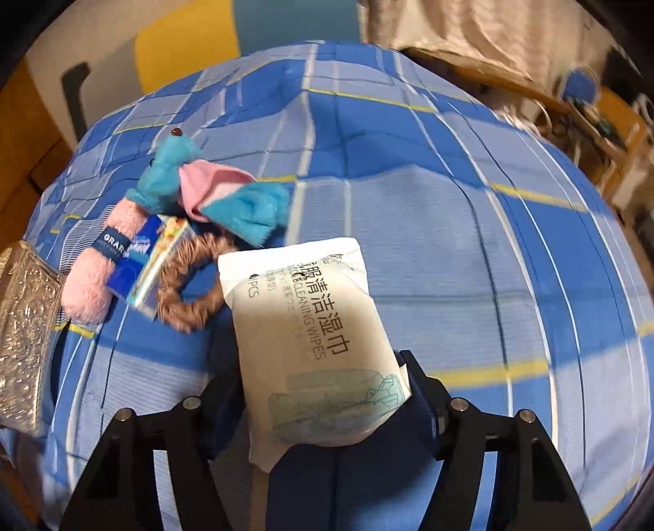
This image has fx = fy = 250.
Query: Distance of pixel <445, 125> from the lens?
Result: About 23.1 cm.
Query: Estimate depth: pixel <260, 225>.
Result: About 14.6 cm.
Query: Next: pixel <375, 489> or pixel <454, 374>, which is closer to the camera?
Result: Pixel <375, 489>.
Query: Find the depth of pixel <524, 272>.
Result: About 13.9 cm.
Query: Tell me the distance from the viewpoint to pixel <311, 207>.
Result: About 18.3 cm.
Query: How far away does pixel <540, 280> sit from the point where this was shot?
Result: About 13.5 cm.
